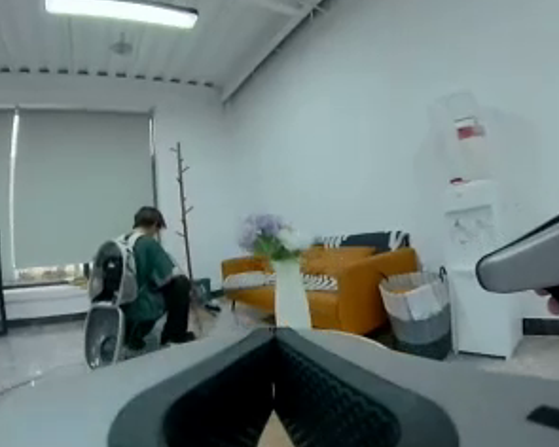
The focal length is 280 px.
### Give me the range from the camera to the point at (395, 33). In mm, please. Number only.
1693

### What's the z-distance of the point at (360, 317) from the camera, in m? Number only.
1.537

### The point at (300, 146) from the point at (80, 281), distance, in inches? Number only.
114.6

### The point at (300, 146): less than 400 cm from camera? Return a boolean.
True

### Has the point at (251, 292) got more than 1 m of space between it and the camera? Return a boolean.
True

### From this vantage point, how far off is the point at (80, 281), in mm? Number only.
2948

